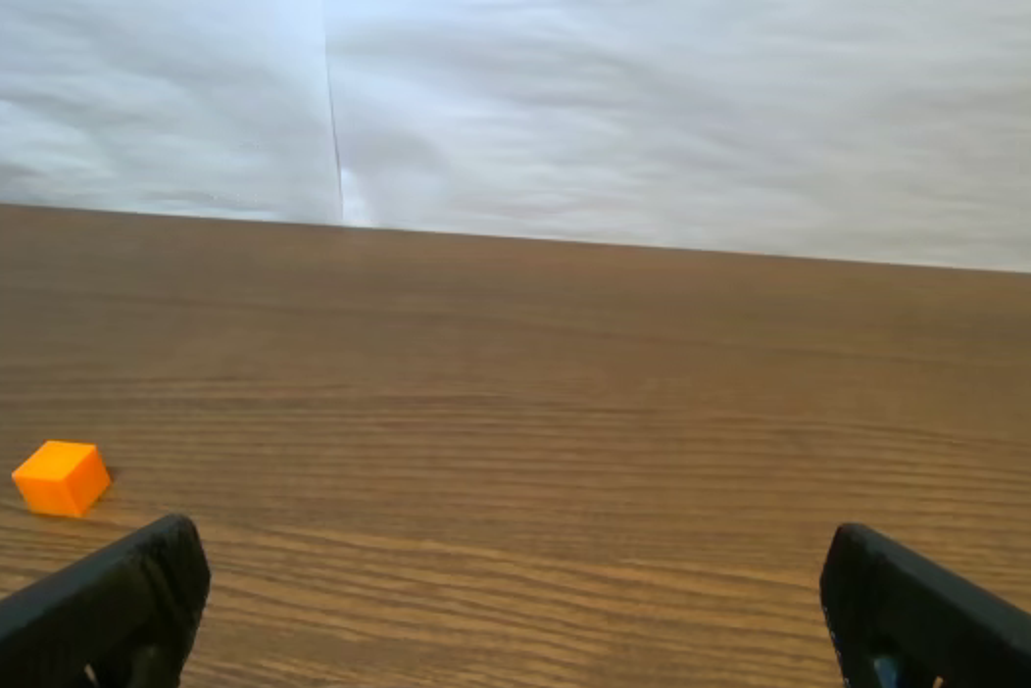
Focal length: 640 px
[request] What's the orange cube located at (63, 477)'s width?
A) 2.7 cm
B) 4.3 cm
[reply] B)
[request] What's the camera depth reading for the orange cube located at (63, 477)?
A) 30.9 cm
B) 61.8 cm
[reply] A)
